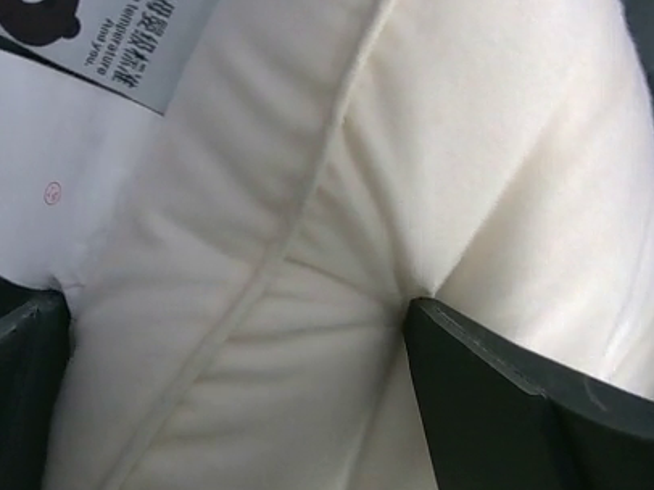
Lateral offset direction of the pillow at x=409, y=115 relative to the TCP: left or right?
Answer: right
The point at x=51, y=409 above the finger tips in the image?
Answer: no
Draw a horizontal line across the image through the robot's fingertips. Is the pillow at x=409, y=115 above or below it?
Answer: above
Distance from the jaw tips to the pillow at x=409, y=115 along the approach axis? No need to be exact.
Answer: 0.02 m
